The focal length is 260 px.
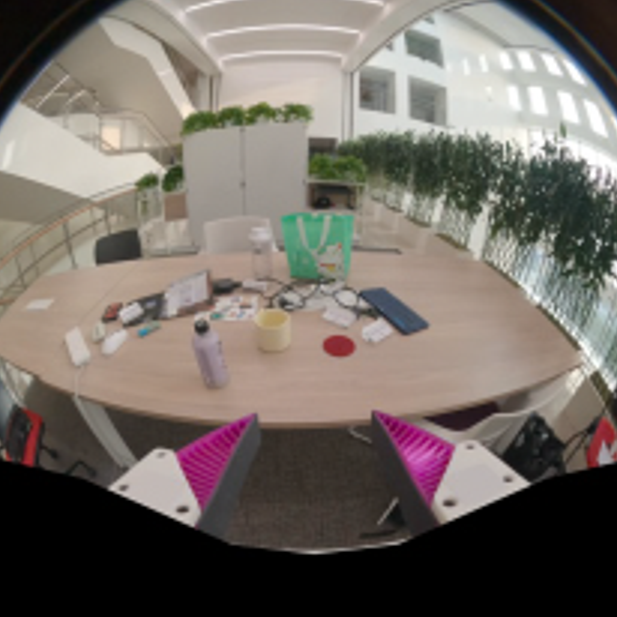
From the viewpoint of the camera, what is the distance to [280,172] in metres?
2.910

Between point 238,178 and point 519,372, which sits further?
point 238,178

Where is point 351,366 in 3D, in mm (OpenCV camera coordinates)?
(111, 150, 658)

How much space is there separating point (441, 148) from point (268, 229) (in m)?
3.055

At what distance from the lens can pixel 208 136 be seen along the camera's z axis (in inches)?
100.70

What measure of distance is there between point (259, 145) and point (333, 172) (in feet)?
3.303

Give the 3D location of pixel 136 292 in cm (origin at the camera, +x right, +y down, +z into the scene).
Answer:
(-78.4, -8.0, 100.0)

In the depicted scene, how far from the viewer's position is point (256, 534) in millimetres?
848

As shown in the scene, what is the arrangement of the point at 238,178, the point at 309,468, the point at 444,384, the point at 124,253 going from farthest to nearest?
the point at 238,178, the point at 124,253, the point at 309,468, the point at 444,384

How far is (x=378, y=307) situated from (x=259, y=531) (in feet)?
3.797

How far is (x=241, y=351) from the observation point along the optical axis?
698 millimetres

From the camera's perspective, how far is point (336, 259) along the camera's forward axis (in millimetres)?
1017

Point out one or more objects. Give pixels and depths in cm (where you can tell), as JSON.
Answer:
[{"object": "small red disc", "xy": [339, 345], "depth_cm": 73.1}, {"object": "white cabinet", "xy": [244, 169], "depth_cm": 284.9}, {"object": "yellow cup", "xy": [274, 327]}, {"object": "long wooden table", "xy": [429, 366], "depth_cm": 65.1}, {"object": "dark blue notebook", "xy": [393, 312], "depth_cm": 85.7}, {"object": "pale purple bottle", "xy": [211, 354], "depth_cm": 53.1}]

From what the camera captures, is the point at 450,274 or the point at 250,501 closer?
the point at 250,501

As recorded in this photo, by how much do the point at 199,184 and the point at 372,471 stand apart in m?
3.474

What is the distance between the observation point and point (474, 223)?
2.509m

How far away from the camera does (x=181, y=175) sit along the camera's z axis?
9.569ft

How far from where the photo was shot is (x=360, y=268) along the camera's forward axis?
1210mm
